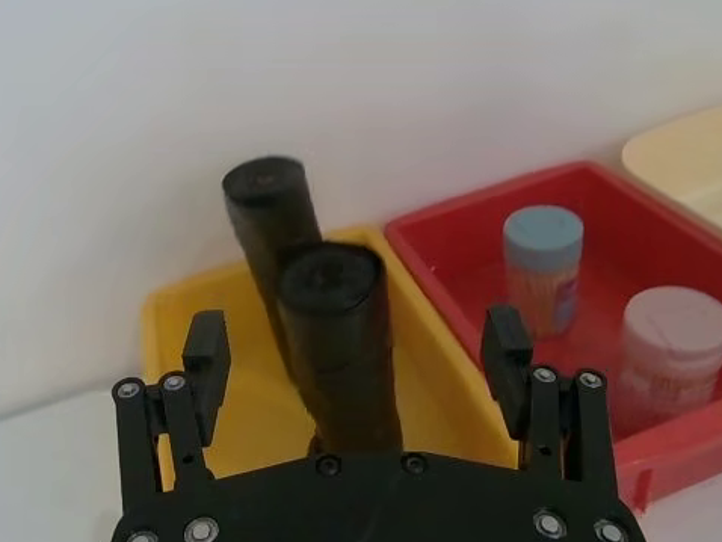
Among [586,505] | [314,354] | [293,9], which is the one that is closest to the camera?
[586,505]

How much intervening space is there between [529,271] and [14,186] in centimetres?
32.4

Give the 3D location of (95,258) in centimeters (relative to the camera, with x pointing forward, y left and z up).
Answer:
(39.6, 17.9, 0.8)

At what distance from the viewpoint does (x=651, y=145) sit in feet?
1.527

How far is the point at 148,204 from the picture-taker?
392 mm

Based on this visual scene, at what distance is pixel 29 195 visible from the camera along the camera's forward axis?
36.3cm

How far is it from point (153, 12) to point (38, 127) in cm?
9.7

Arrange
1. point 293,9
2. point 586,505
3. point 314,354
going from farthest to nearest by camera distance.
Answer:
point 293,9 → point 314,354 → point 586,505

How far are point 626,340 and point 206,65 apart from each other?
28.8 centimetres

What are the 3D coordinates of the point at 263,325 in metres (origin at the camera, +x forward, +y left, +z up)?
(0.436, 0.072, -0.040)

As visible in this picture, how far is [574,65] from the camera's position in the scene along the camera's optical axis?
17.25 inches

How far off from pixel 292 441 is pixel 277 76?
232mm

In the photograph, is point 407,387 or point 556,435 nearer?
point 556,435

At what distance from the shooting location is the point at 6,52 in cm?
32.2

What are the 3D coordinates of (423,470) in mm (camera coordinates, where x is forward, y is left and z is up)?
(115, -12, -38)

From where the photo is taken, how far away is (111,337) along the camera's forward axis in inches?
16.89

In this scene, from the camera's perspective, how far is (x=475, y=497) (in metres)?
0.109

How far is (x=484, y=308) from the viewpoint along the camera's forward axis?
433 millimetres

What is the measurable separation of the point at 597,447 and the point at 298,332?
135 mm

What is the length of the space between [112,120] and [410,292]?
21.1cm

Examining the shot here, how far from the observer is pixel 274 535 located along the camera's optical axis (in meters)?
0.100

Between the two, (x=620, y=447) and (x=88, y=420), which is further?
(x=88, y=420)

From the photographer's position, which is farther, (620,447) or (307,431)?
(307,431)
